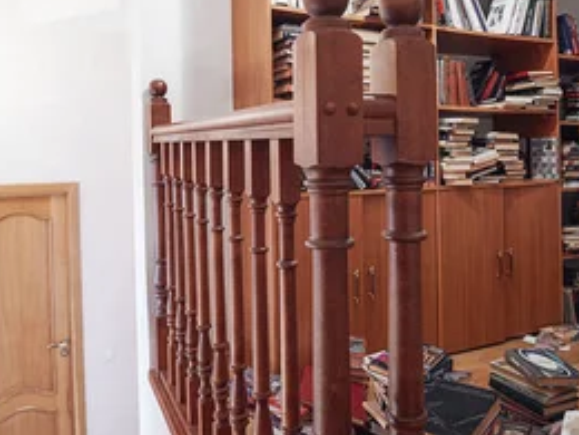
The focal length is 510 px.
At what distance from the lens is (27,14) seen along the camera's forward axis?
11.4 ft

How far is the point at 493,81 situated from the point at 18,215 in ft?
10.8

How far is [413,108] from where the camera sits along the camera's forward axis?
67 centimetres

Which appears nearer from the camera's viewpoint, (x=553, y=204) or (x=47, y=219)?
(x=553, y=204)

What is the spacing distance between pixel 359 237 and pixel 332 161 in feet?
4.79

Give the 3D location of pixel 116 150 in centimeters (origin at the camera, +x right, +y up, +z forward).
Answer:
(-133, 54, 393)

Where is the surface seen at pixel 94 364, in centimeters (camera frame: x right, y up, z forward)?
(-147, -106, 407)

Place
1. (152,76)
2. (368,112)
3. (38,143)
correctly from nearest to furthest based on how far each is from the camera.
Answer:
(368,112)
(152,76)
(38,143)

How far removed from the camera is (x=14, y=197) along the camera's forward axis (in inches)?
146

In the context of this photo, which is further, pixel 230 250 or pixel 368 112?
pixel 230 250

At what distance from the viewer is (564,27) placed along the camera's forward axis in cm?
272

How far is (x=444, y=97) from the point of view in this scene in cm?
228

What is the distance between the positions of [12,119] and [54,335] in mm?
1620

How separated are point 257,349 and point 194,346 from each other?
0.59 metres

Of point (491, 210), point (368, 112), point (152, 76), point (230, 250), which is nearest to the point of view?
point (368, 112)

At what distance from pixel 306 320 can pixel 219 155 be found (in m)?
1.14

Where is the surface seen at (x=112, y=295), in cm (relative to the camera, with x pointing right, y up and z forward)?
(-135, -56, 406)

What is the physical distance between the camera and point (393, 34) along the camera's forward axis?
2.16 ft

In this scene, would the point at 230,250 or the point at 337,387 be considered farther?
the point at 230,250

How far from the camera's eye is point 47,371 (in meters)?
4.01

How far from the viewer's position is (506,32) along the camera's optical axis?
7.79 ft

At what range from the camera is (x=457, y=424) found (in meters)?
1.06

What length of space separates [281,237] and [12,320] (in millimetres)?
3693
